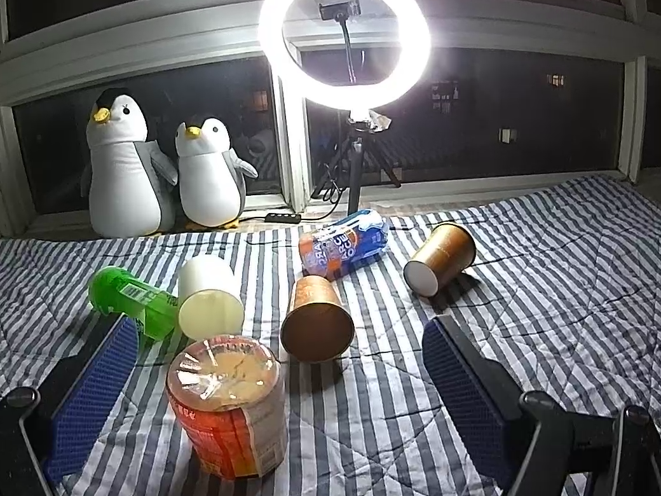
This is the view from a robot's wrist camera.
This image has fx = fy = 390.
Operator: Toward which side of the frame must the blue-orange snack bag at (344, 244) be moved to get to the green bottle? Say left or right.
Robot: Left
Operator: From the camera's point of view, does the brown paper cup at (316, 319) need to move closer or farther to get to the orange noodle tub at (227, 405)?
Robot: Closer
Operator: To bring the brown paper cup at (316, 319) to the cream cup at (209, 298), is the motion to the right or to the left in the image?
Robot: Left
Operator: In camera terms, the target is the orange noodle tub at (227, 405): what left/right, up/down and forward/back move should the blue-orange snack bag at (344, 244) make to get there?
Robot: 12.5 centimeters to the left, 7.8 centimeters down and 30.3 centimeters back
Operator: Is the blue-orange snack bag at (344, 244) broader than 20 centimeters?
Robot: No
